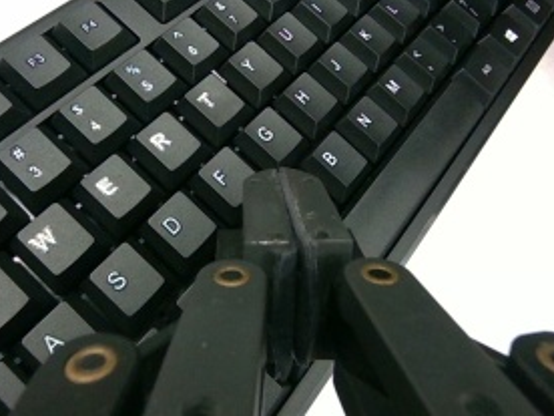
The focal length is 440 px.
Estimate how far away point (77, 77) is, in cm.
12.3
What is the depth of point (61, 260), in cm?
10.2
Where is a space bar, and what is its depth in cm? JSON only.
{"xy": [376, 220], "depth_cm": 12.8}
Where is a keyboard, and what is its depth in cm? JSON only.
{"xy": [330, 55], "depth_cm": 14.4}
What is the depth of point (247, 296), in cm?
6.2
